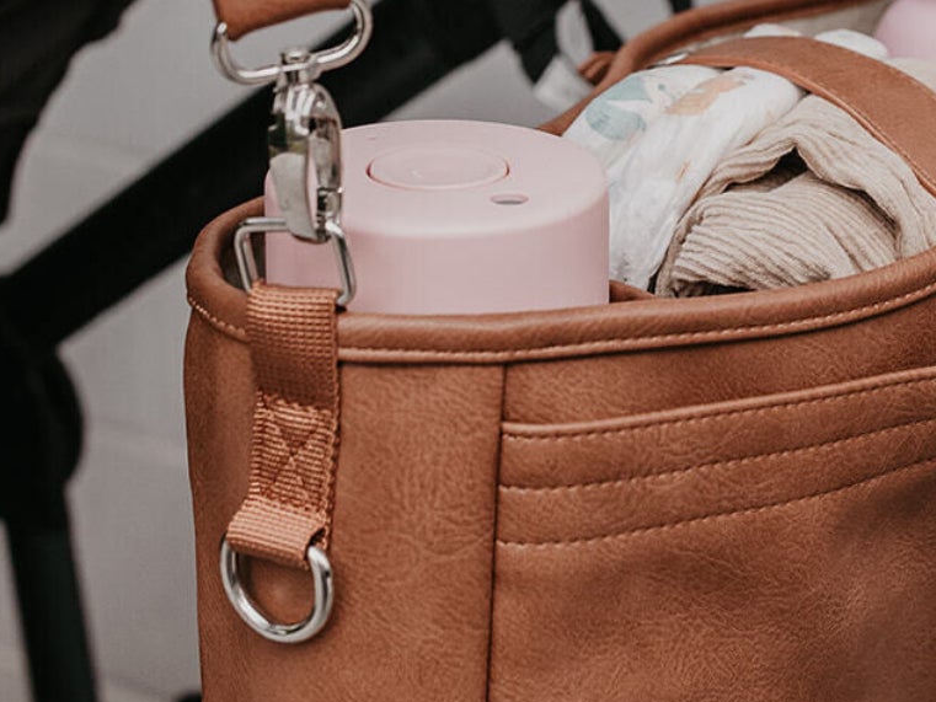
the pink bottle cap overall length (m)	0.079
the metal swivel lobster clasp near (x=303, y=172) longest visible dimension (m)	0.057
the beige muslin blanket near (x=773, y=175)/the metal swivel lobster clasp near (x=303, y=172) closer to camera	metal swivel lobster clasp
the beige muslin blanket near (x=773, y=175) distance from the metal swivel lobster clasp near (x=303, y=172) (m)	0.171
